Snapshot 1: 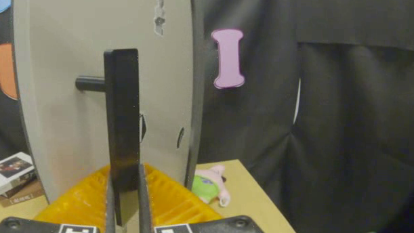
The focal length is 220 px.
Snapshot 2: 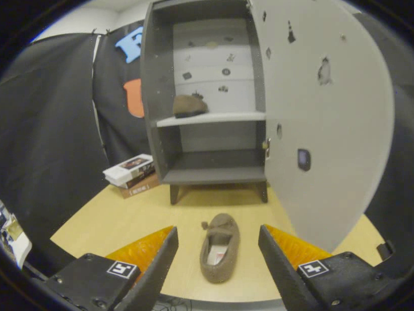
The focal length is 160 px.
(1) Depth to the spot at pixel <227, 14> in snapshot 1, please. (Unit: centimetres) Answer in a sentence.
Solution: The range from the camera to the spot at pixel <227, 14> in snapshot 1 is 94.9cm.
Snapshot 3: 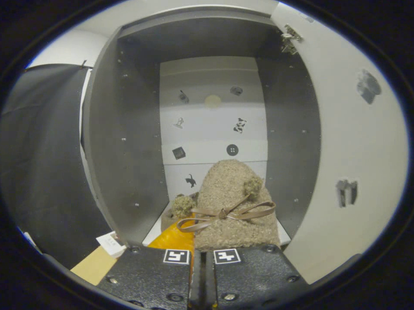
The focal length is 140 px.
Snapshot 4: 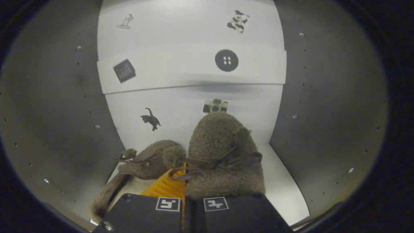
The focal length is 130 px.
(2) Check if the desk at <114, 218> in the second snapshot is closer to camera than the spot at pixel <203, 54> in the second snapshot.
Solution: Yes
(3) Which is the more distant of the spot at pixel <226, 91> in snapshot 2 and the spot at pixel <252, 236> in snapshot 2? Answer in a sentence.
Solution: Seen from the camera, of the spot at pixel <226, 91> in snapshot 2 and the spot at pixel <252, 236> in snapshot 2 the further one is the spot at pixel <226, 91> in snapshot 2.
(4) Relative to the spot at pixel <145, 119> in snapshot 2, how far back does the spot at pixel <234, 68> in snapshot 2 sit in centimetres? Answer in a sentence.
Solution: Taking the spot at pixel <145, 119> in snapshot 2 as the reference, the spot at pixel <234, 68> in snapshot 2 is farther away by 15.7cm.
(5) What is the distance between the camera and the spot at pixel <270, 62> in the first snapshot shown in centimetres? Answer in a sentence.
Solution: Seen from the camera, the spot at pixel <270, 62> in the first snapshot shown lies at a depth of 108.9cm.
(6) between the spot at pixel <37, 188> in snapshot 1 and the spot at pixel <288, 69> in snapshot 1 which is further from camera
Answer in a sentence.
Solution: Looking at the spot at pixel <37, 188> in snapshot 1 and the spot at pixel <288, 69> in snapshot 1, the one further back is the spot at pixel <288, 69> in snapshot 1.
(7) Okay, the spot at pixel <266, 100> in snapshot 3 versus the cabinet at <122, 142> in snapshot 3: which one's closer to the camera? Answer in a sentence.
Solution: When the spot at pixel <266, 100> in snapshot 3 and the cabinet at <122, 142> in snapshot 3 are compared by distance to the camera, the closer is the cabinet at <122, 142> in snapshot 3.
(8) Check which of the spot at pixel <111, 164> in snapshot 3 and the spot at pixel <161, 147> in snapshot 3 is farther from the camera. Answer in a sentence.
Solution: Of the pair the spot at pixel <111, 164> in snapshot 3 and the spot at pixel <161, 147> in snapshot 3, the one farther out is the spot at pixel <161, 147> in snapshot 3.
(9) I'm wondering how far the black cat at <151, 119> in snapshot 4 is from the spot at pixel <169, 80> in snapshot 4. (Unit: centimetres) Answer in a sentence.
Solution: The spot at pixel <169, 80> in snapshot 4 and the black cat at <151, 119> in snapshot 4 are 9.2cm apart.
